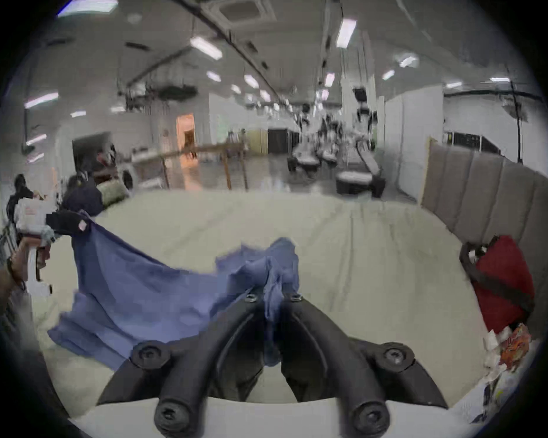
Is point (234, 168) out past 10 metres from the camera? Answer: No
How far do you reckon point (308, 141) is from point (198, 96), in m? Answer: That's roughly 5.78 metres.
Which of point (407, 182) and point (305, 112) is at the front, depth-wise? Answer: That would be point (407, 182).
Note to self: check how much farther point (198, 96) is from the camera than point (308, 141). Give it in m. Answer: About 2.10 metres further away.
Which is nearer to us in this shot, point (250, 119) or point (395, 123)? Answer: Point (395, 123), it seems.
need distance point (395, 123) to point (234, 168)
Give it in m. Answer: Straight line: 4.74 metres.
